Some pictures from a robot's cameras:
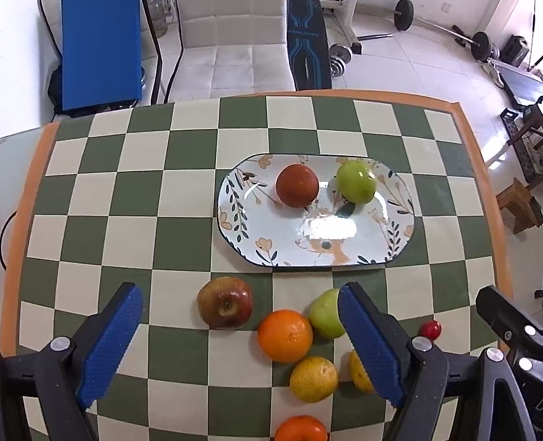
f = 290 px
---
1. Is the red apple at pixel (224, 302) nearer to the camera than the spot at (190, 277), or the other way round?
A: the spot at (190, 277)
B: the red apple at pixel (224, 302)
B
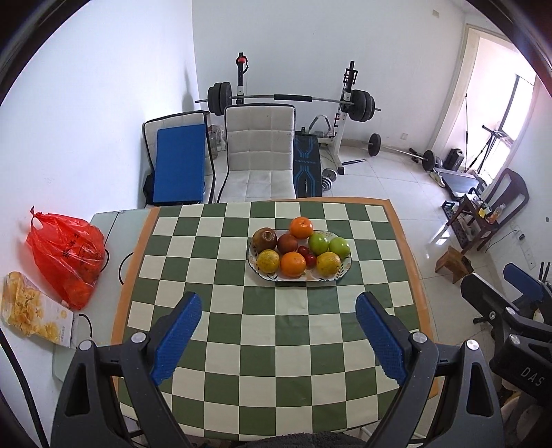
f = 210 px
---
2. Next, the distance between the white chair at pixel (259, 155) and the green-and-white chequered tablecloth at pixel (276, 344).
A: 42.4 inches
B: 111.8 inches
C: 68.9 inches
A
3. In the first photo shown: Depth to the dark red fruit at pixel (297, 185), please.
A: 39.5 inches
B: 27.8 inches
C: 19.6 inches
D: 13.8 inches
D
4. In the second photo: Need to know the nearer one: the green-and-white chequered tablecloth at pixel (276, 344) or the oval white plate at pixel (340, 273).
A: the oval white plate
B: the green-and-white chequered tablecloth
B
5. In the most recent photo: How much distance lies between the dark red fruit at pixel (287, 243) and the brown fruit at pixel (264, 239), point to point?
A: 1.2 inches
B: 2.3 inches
B
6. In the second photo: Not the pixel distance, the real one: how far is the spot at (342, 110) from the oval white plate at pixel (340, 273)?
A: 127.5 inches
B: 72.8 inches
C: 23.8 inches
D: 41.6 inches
B
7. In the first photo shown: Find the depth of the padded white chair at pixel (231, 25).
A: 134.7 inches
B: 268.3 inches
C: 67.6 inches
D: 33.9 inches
D
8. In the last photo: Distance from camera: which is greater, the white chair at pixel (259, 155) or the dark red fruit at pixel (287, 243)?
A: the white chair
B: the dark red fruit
A
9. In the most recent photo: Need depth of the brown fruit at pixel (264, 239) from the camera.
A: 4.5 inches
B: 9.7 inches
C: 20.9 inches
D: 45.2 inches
C
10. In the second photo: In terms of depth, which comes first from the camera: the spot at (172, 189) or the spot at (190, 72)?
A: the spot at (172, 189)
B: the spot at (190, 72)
A
